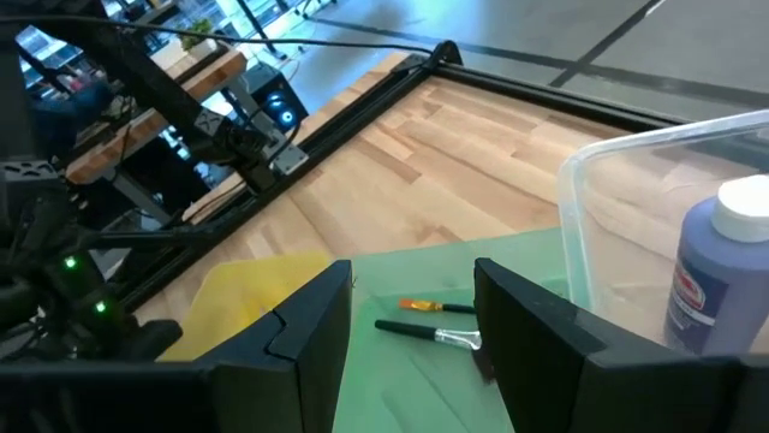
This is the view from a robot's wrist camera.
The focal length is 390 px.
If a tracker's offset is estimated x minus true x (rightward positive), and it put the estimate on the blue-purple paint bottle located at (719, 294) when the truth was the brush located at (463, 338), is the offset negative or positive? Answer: positive
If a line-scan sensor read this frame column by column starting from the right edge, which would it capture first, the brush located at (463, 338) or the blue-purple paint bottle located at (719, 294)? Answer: the blue-purple paint bottle
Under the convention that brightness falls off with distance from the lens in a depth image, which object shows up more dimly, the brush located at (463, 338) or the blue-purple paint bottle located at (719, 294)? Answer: the brush
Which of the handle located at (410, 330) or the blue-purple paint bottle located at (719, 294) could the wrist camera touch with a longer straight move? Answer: the handle
